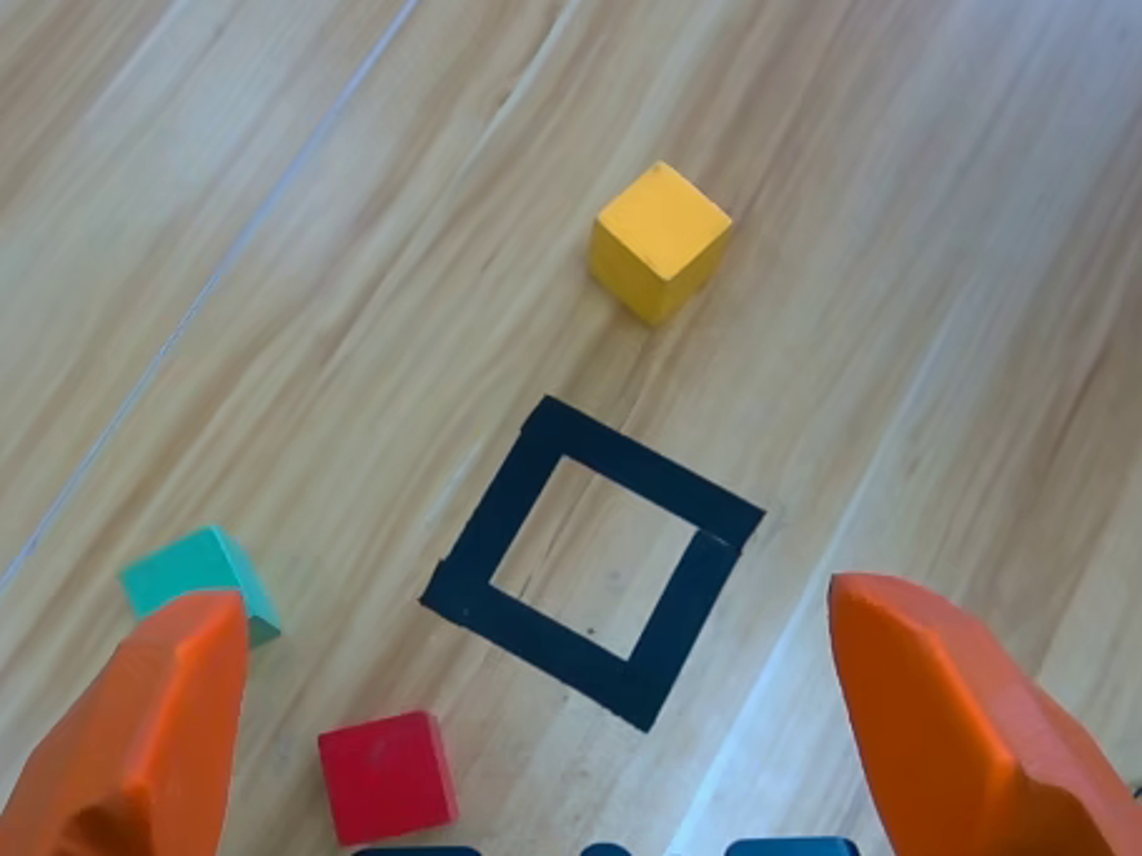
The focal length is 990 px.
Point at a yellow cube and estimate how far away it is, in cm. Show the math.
Location: (662, 231)
Edge pixels: (613, 291), (700, 193)
Size in pixels = sqrt((700 - 613)**2 + (291 - 193)**2) = 131 px
Physical size ~ 5.0 cm
Depth = focal length * physical size / size in pixels = 990 * 5.0 / 131 = 37.8 cm
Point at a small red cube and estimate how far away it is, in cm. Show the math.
Location: (389, 782)
Edge pixels: (329, 791), (446, 763)
Size in pixels = sqrt((446 - 329)**2 + (791 - 763)**2) = 120 px
Physical size ~ 4.1 cm
Depth = focal length * physical size / size in pixels = 990 * 4.1 / 120 = 33.8 cm
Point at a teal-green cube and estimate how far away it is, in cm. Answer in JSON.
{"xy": [199, 561], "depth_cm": 36.0}
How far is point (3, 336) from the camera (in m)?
0.43
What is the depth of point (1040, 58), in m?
0.44
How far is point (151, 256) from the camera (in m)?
0.44
